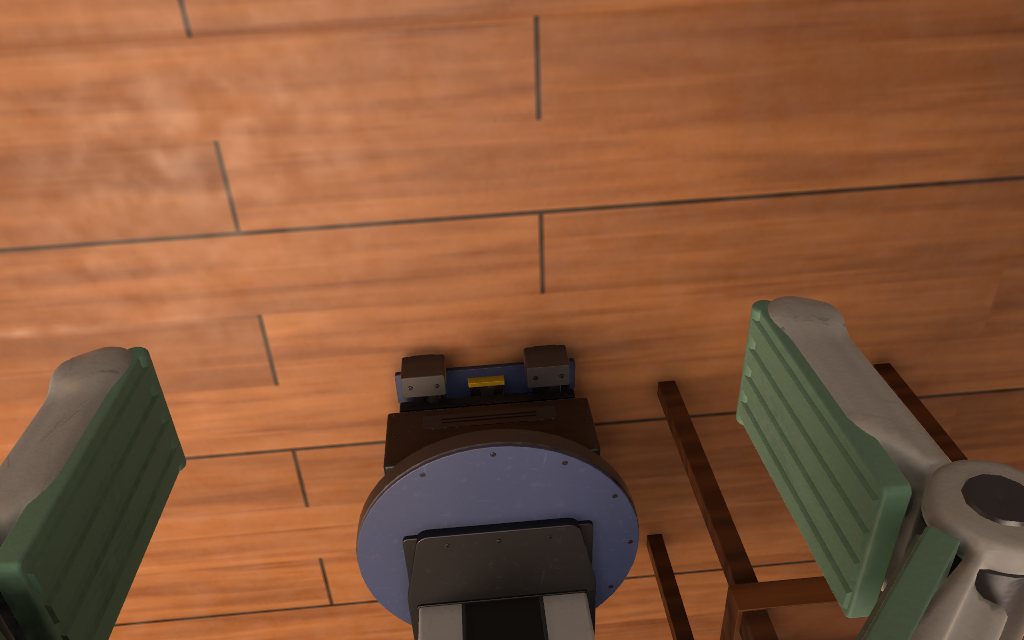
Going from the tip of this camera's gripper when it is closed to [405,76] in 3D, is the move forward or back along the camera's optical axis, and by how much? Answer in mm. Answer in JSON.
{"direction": "forward", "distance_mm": 935}

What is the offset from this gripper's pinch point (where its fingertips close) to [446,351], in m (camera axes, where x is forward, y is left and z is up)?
(1.179, 0.099, -0.042)

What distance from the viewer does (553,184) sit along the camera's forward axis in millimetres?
1171

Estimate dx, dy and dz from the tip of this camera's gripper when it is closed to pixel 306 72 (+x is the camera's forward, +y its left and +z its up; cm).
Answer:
(92.2, 26.2, 33.6)

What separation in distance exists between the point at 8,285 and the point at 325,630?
91.8cm

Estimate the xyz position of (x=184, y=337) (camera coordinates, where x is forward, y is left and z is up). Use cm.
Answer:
(126.1, 51.4, -2.7)

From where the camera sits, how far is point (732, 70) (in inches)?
43.34

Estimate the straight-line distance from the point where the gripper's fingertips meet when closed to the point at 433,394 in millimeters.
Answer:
1158

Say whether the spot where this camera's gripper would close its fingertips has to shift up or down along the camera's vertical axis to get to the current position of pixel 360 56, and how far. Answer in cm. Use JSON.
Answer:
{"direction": "up", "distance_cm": 35.5}

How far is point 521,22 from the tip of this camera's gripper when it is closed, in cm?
99.2

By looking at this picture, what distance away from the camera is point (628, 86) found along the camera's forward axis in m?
1.101

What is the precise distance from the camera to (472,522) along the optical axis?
3.914ft

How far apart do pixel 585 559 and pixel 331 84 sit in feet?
2.575

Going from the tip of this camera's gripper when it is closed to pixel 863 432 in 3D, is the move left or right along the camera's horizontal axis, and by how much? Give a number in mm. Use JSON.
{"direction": "right", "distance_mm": 54}

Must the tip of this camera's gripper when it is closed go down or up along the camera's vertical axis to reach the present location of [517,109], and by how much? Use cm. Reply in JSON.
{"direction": "up", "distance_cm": 30.0}

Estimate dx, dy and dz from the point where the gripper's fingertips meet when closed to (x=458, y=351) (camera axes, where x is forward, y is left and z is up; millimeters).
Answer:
(1181, 79, -42)

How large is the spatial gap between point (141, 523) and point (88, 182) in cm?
114.9

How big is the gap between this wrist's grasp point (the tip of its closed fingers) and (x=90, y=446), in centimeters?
5.6

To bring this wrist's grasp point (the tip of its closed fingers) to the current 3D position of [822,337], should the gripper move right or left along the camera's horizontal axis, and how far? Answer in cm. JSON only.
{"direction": "right", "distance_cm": 5.5}

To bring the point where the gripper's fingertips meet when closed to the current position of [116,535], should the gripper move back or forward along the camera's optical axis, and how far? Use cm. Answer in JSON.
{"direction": "back", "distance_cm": 2.4}
